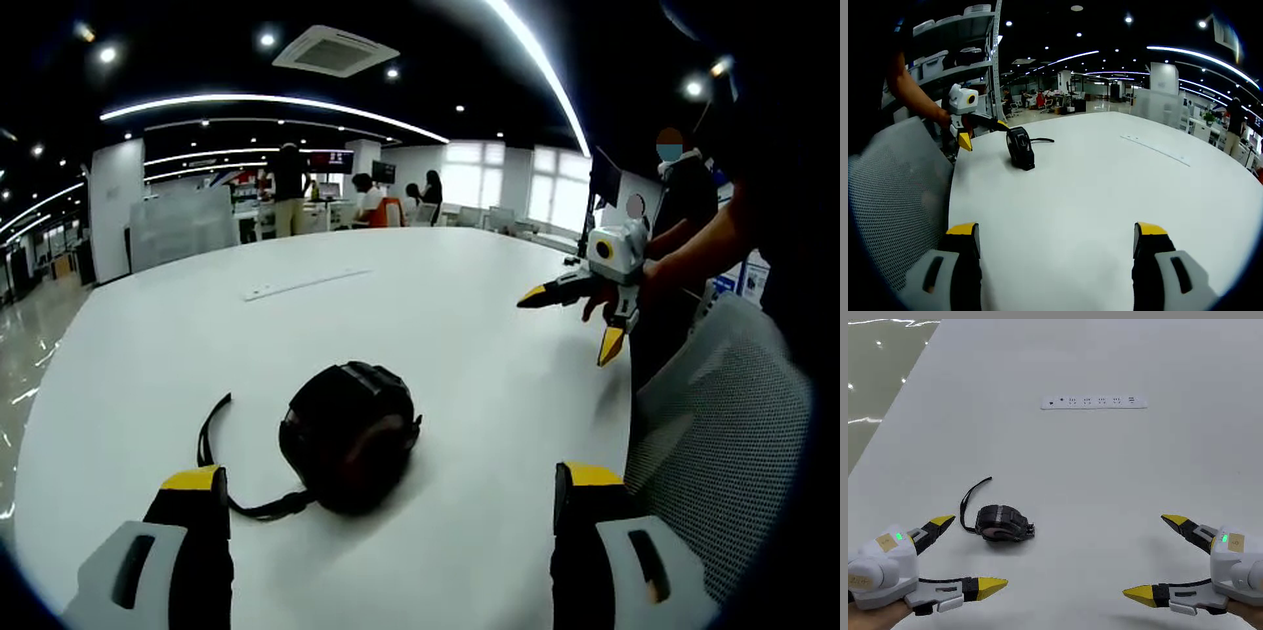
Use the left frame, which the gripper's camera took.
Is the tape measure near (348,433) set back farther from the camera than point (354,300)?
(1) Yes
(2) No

(2)

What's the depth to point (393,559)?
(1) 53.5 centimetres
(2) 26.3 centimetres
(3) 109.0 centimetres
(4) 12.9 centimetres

(4)

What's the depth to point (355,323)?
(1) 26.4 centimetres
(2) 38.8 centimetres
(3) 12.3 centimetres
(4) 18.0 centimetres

(2)

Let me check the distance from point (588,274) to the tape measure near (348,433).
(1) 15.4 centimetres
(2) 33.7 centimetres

(2)

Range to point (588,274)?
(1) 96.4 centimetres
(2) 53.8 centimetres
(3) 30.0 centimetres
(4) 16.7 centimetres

(3)

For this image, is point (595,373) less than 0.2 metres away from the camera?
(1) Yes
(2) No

(2)

